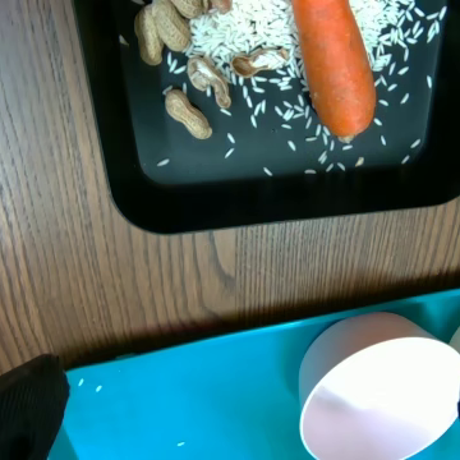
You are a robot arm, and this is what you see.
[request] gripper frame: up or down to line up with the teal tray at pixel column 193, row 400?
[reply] Move the gripper down.
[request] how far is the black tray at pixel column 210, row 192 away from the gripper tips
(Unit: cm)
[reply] That's about 14.8 centimetres.
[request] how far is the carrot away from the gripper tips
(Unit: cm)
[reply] That's about 14.9 centimetres.
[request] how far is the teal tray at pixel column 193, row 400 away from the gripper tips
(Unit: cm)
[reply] That's about 23.0 centimetres.
